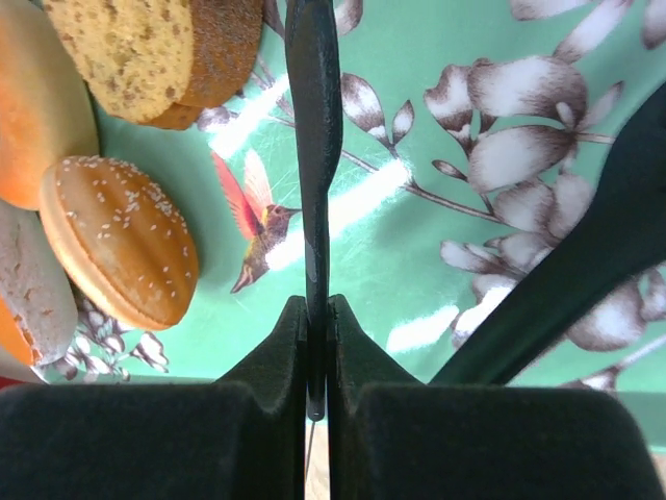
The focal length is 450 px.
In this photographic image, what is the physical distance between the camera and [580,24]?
0.121 meters

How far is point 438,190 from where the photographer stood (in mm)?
155

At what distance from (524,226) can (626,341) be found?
0.051 m

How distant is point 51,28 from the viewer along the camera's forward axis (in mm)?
185

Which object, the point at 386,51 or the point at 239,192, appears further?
the point at 239,192

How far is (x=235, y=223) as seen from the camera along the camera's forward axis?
0.655 feet

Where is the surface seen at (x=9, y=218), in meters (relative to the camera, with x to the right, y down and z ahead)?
(-0.174, -0.017, 0.236)

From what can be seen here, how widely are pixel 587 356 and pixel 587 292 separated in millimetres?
31

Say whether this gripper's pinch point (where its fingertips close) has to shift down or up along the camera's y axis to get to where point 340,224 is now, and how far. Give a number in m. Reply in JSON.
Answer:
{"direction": "up", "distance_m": 0.028}

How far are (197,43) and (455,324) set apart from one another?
0.134 metres

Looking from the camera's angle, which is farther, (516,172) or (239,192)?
(239,192)

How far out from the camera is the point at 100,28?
157 millimetres

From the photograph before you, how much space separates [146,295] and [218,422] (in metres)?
0.164

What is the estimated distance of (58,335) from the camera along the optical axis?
25.7 centimetres

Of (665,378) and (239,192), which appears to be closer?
(665,378)

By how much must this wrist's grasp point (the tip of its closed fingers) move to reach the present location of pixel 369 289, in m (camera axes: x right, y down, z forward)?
(0.020, -0.002, 0.034)

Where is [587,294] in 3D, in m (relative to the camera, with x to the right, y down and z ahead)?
(0.078, 0.014, 0.139)

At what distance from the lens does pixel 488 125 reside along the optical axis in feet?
0.460

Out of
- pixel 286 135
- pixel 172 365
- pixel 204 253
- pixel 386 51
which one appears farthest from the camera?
pixel 172 365

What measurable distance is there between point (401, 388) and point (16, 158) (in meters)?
0.216

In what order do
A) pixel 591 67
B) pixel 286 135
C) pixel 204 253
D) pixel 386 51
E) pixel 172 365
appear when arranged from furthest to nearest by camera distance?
pixel 172 365, pixel 204 253, pixel 286 135, pixel 386 51, pixel 591 67

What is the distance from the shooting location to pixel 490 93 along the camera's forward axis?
0.137 meters

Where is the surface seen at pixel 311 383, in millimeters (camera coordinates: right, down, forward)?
(-5, 31, 105)

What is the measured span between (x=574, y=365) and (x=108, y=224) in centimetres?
18.1

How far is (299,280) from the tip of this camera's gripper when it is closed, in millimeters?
49

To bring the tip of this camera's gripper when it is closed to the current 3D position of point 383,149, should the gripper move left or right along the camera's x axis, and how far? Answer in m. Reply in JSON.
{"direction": "right", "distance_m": 0.022}

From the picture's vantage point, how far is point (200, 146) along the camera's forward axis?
190 millimetres
